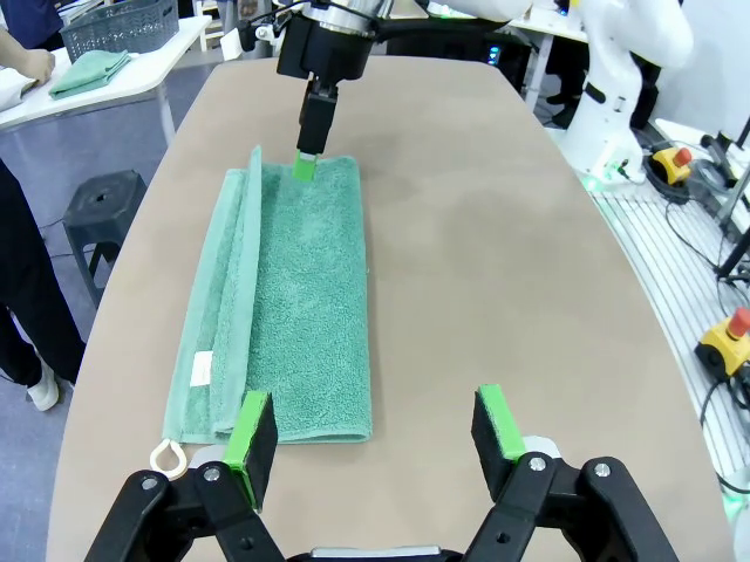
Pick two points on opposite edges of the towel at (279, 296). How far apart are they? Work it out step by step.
Physical size ≈ 17.0 cm
Edges: (191, 296), (366, 296)
Size in the image = 366 - 191 = 175 px
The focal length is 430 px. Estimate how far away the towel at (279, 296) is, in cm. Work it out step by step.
Depth = focal length · physical size / size in the image = 430 · 17.0 / 175 = 41.8 cm
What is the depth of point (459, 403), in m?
0.34
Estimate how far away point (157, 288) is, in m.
0.40
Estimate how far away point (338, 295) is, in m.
0.40
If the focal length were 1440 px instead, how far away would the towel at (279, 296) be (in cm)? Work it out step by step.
Depth = focal length · physical size / size in the image = 1440 · 17.0 / 175 = 139.9 cm
